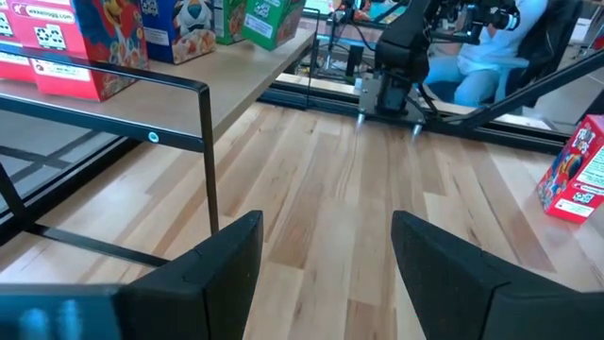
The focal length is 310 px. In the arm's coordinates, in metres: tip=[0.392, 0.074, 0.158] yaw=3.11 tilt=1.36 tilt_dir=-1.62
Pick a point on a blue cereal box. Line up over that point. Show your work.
Blue cereal box: at (176, 19)
Where the gripper would land: below the picture
Offset right in the picture ≈ -0.132 m
Offset up in the picture ≈ 0.227 m
Picture right, in the arm's axes = (cos(yaw), sin(yaw)) = (cos(3.11), sin(3.11)) = (-1.000, 0.032)
Picture up, in the arm's axes = (-sin(yaw), cos(yaw)) = (-0.032, -1.000)
Move = offset right · picture right + offset up · picture up = -0.132 · (-1.000, 0.032) + 0.227 · (-0.032, -1.000) = (0.125, -0.231) m
New position = tip + move = (0.392, 0.074) + (0.125, -0.231) = (0.517, -0.157) m
Length of the move = √(0.125² + (-0.231)²) = 0.263 m
Lined up before moving (within 0.02 m)? 0.263 ≥ 0.02, so no
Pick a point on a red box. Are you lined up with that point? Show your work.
Red box: at (571, 183)
Where the gripper would land: below the picture
Offset right in the picture ≈ 0.336 m
Offset up in the picture ≈ 0.234 m
Picture right, in the arm's axes = (cos(yaw), sin(yaw)) = (cos(3.11), sin(3.11)) = (-1.000, 0.032)
Picture up, in the arm's axes = (-sin(yaw), cos(yaw)) = (-0.032, -1.000)
Move = offset right · picture right + offset up · picture up = 0.336 · (-1.000, 0.032) + 0.234 · (-0.032, -1.000) = (-0.343, -0.223) m
New position = tip + move = (0.392, 0.074) + (-0.343, -0.223) = (0.049, -0.149) m
Length of the move = √((-0.343)² + (-0.223)²) = 0.409 m
Lined up (within 0.02 m)? 0.409 ≥ 0.02, so no
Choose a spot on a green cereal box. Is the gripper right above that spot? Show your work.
Green cereal box: at (274, 15)
Where the gripper would land: below the picture
Offset right in the picture ≈ -0.050 m
Offset up in the picture ≈ 0.307 m
Picture right, in the arm's axes = (cos(yaw), sin(yaw)) = (cos(3.11), sin(3.11)) = (-1.000, 0.032)
Picture up, in the arm's axes = (-sin(yaw), cos(yaw)) = (-0.032, -1.000)
Move = offset right · picture right + offset up · picture up = -0.050 · (-1.000, 0.032) + 0.307 · (-0.032, -1.000) = (0.040, -0.309) m
New position = tip + move = (0.392, 0.074) + (0.040, -0.309) = (0.432, -0.235) m
Length of the move = √(0.040² + (-0.309)²) = 0.312 m
Lined up (within 0.02 m)? 0.312 ≥ 0.02, so no
